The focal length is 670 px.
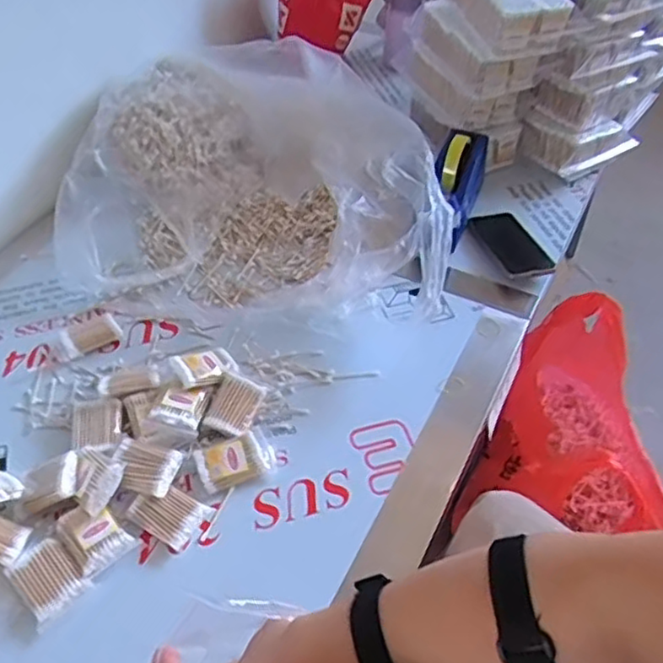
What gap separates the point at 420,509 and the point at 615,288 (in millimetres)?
1121

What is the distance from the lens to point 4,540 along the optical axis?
67.8 centimetres

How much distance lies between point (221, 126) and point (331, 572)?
742mm

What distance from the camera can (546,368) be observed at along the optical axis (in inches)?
46.89

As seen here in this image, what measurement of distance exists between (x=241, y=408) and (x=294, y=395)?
6.9cm

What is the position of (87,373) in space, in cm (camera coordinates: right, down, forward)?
(-31.3, 5.4, 85.4)

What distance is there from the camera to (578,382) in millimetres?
1157

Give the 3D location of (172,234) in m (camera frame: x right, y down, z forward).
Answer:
(-0.241, -0.146, 1.008)

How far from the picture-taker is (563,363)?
1.163 meters

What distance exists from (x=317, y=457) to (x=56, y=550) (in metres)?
0.292

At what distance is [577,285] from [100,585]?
129.7cm

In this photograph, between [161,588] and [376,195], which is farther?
[376,195]

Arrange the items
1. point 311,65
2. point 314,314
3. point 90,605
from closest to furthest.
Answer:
point 90,605
point 314,314
point 311,65

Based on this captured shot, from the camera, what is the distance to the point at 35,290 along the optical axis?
3.171ft

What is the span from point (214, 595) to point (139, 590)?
7.6 cm

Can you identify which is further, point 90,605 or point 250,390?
point 250,390

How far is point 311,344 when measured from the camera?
873 millimetres

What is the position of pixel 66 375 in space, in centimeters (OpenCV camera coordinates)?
(-34.0, 5.7, 85.4)

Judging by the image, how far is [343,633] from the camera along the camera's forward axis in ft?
1.335

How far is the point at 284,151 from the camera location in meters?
1.092

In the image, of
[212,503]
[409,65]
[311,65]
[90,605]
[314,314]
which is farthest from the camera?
[409,65]

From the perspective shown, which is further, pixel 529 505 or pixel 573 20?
pixel 573 20

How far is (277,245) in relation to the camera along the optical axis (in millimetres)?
1012
